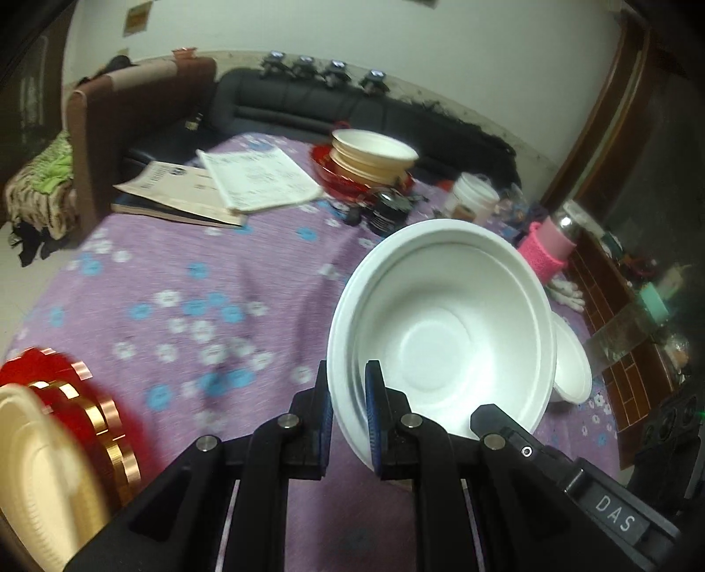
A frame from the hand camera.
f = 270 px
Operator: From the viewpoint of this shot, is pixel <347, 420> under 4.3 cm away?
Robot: No
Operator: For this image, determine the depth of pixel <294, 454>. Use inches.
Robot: 2.7 in
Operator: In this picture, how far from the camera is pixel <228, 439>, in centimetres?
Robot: 16.4 cm
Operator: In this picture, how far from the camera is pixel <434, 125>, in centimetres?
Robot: 113.6 cm
